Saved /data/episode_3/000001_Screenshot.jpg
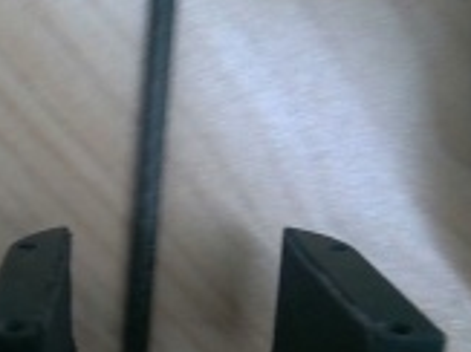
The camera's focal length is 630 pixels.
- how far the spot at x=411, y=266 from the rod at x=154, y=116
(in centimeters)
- ~5.7 cm
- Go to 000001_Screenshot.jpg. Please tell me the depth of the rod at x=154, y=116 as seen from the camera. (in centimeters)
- ~11.8 cm
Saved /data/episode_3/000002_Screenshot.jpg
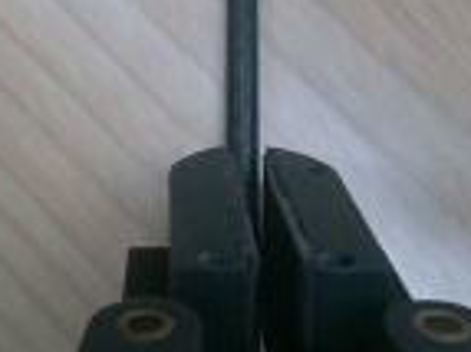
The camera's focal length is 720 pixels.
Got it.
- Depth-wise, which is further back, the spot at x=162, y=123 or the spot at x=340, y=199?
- the spot at x=162, y=123
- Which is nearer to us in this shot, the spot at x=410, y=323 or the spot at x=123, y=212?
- the spot at x=410, y=323
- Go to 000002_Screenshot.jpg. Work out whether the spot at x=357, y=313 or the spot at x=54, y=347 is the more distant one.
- the spot at x=54, y=347
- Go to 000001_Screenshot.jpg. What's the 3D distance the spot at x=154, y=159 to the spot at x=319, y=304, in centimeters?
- ~4.8 cm
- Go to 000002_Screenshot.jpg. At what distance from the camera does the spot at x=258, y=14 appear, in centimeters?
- ~12.0 cm
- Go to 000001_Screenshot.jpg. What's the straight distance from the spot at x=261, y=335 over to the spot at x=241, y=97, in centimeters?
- ~4.6 cm
